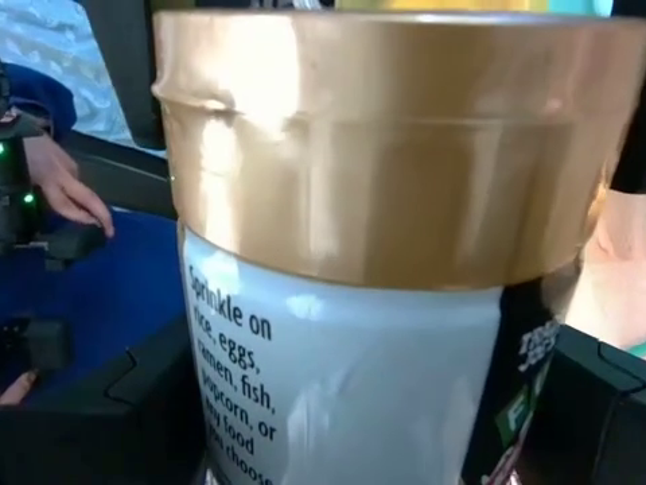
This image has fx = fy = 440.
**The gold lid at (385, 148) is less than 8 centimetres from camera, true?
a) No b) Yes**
b) Yes

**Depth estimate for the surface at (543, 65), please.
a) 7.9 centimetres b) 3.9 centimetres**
b) 3.9 centimetres

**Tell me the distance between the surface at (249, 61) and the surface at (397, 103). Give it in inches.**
0.6 inches

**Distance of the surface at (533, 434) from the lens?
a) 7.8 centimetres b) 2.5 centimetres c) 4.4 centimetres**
a) 7.8 centimetres

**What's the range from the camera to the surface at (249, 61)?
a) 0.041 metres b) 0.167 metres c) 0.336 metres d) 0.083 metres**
a) 0.041 metres

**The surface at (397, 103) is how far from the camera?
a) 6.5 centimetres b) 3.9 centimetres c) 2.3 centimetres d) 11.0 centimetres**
b) 3.9 centimetres

